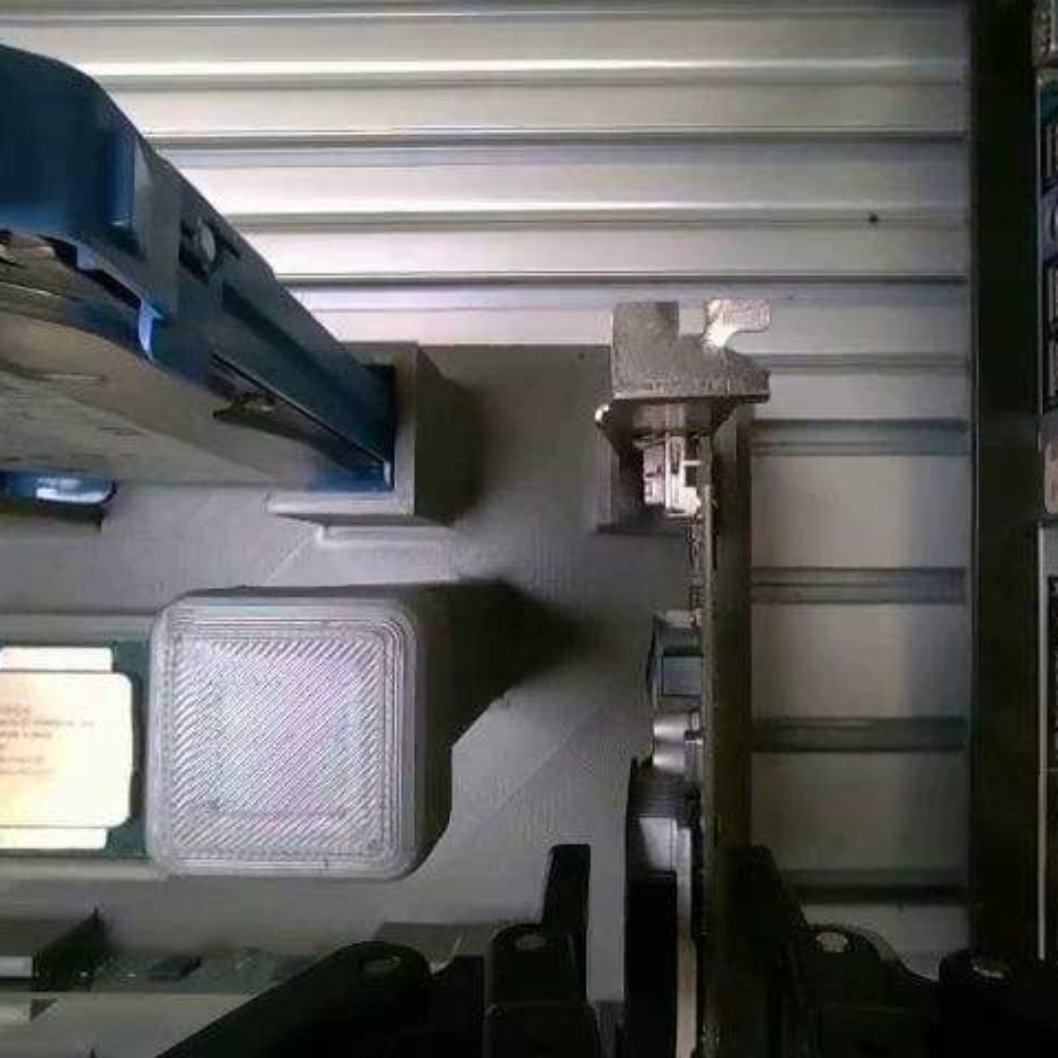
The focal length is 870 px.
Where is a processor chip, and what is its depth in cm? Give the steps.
Location: (49, 737)
Opposite edges: (48, 673), (48, 827)
Apparent size = 827 - 673 = 154 px
True size ≈ 3.8 cm
Distance = focal length × true size / apparent size = 870 × 3.8 / 154 = 21.5 cm
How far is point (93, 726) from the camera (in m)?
0.211
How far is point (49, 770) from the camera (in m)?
0.210
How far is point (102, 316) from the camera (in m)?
0.097
